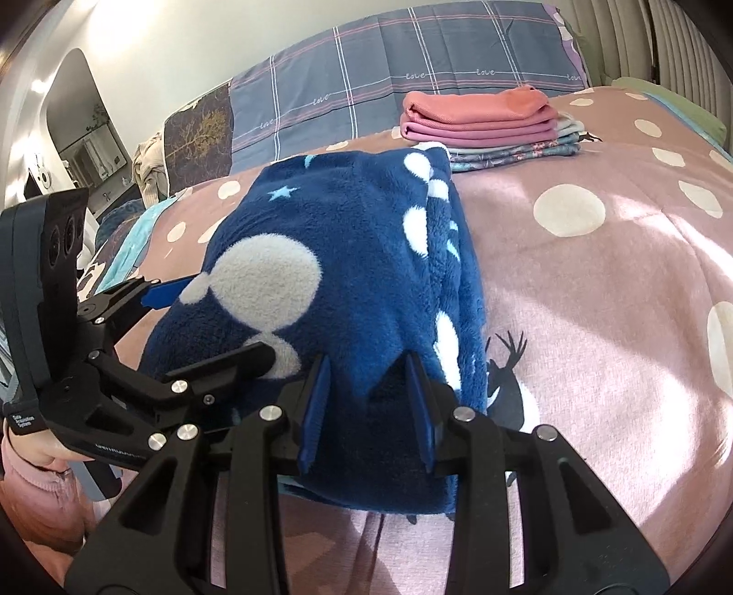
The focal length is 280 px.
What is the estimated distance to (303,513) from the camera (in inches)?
4.63

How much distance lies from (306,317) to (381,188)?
9.3 centimetres

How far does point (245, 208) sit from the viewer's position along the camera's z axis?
0.182 m

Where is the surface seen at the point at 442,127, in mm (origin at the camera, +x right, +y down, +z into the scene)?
(82, -179, 260)

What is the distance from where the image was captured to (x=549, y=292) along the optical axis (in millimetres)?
154

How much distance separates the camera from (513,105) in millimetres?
246

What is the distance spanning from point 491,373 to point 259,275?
134 mm

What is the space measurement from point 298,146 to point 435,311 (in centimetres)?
97.7

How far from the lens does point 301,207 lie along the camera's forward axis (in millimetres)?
162

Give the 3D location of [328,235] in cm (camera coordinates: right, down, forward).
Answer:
(-2.0, -2.8, 14.0)

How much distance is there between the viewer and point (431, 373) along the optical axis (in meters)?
0.107

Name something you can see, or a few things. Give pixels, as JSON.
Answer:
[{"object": "doorway", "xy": [78, 119]}]

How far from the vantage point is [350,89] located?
0.806 metres

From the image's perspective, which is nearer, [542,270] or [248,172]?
[542,270]

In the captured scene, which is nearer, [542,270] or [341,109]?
[542,270]

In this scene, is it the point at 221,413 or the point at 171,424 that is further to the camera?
the point at 221,413

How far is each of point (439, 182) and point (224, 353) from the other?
0.166 m

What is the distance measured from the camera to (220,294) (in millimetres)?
130
